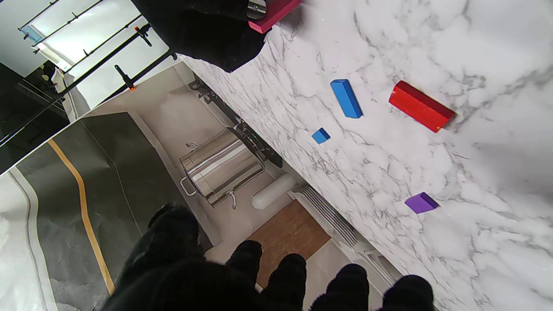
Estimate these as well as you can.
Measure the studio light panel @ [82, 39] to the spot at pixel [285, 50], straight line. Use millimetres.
About 4929 mm
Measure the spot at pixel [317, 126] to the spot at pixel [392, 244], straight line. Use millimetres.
About 306 mm
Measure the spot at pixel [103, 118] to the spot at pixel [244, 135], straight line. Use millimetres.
About 651 mm
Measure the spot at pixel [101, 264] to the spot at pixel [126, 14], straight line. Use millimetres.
About 4546 mm
